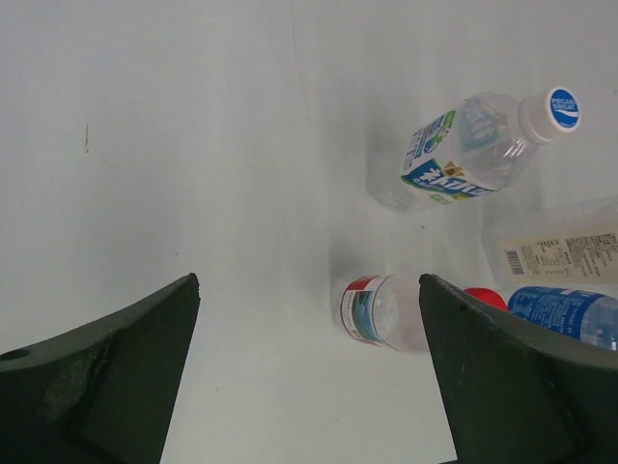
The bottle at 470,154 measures 7.0 cm across.
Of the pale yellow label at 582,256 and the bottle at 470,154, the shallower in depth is the bottle.
